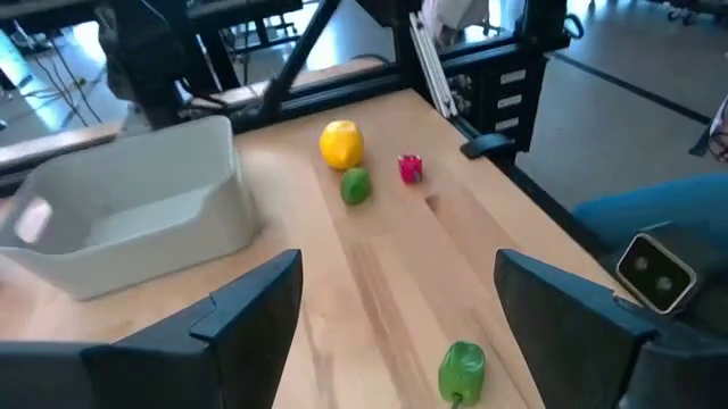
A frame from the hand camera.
I need the depth offset of point (600, 22) relative to point (470, 306), please.
Answer: approximately 235 centimeters
Looking at this photo, what's the depth of point (479, 369)?
Answer: approximately 22 centimeters
Compute the depth of point (431, 58) in camera coordinates.
Answer: approximately 50 centimeters
Between point (644, 239) and point (146, 264), which is at greater depth?
Answer: point (146, 264)
camera to point (458, 376) distance pls
Answer: approximately 22 centimeters
What's the as-the-crow-flies distance from point (431, 58) to point (600, 22)?
Answer: approximately 290 centimeters
Calculate the distance from point (146, 264) to point (479, 369).
Answer: approximately 28 centimeters
